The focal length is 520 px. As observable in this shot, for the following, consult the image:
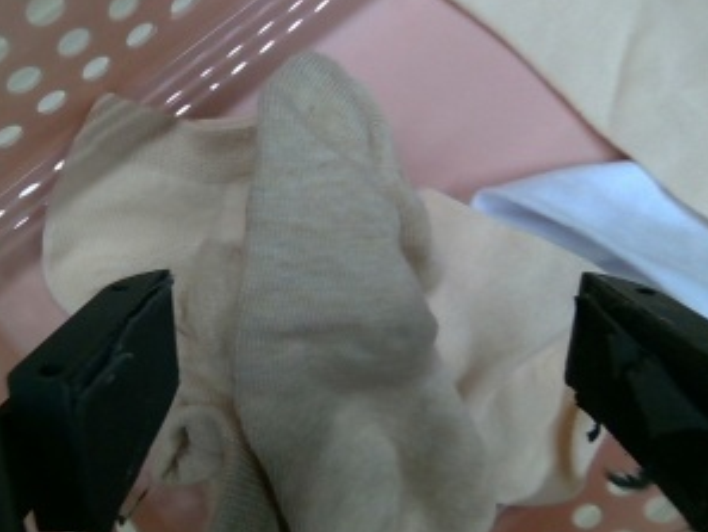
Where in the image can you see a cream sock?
(120, 215)

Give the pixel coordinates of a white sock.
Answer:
(654,232)

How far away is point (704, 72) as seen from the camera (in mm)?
186

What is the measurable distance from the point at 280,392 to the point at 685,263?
128 millimetres

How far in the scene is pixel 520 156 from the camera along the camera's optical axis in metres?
0.181

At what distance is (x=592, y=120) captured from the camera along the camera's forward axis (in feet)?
0.596

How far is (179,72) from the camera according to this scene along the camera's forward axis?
0.157 metres

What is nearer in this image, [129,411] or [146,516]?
[129,411]

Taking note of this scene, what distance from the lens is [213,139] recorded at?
0.501 ft

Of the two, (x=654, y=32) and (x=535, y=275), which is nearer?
(x=535, y=275)

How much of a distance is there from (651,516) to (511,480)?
3.9 cm

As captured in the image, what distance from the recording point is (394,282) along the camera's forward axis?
0.109 m

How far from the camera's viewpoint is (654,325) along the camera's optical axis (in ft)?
0.253

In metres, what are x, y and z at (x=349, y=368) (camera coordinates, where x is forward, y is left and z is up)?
(0.116, 0.001, -0.023)

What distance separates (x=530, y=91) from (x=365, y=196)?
0.104 meters

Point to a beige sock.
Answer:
(334,335)

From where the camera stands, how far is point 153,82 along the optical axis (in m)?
0.154

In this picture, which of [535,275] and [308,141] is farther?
[535,275]

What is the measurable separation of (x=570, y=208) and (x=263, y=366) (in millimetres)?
106

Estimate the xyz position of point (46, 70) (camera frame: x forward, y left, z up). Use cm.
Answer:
(12.3, 7.6, 4.8)
